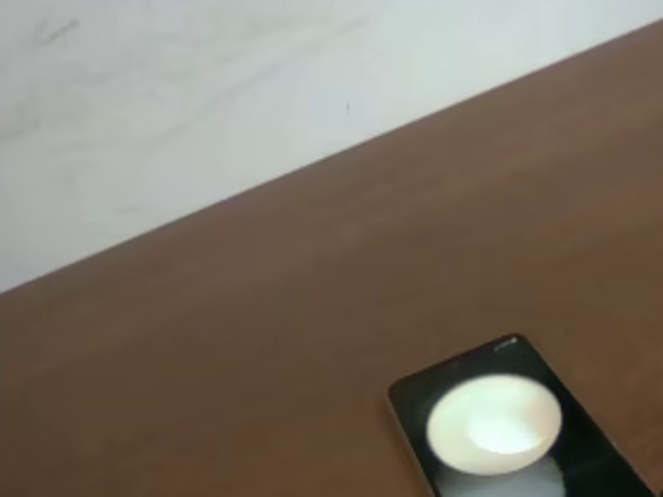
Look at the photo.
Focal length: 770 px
Can you measure pixel <51, 243> to pixel <307, 77> in millimeters? Roughly is fine. -> approx. 244 millimetres
Can you measure pixel <32, 3> to pixel <143, 103> in millimeters? Roughly is fine. -> approx. 103 millimetres
Can you measure pixel <614, 476> to pixel <657, 255> in millimeters? Roughly is fine. -> approx. 149 millimetres
What is the distance between the camera and pixel <51, 243> in millimeters? Roughly is fine. -> approx. 613 millimetres
Where along the depth axis is pixel <657, 255>, counting from the camera in millimeters? Roughly is fine. -> approx. 397 millimetres
